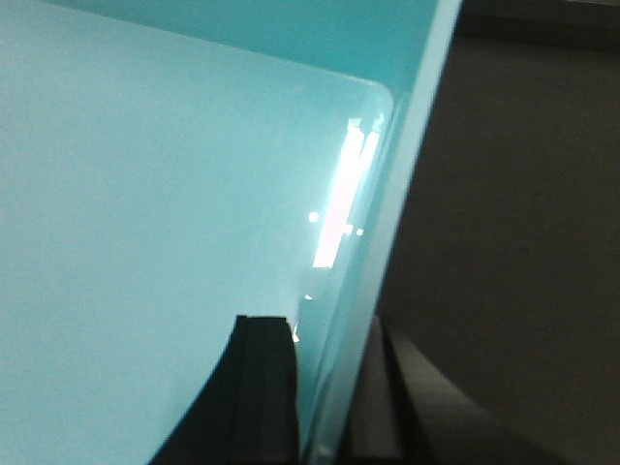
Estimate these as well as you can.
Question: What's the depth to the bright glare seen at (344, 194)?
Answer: 19.0 cm

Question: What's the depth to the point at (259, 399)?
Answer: 7.8 cm

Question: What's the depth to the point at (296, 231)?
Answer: 19.1 cm

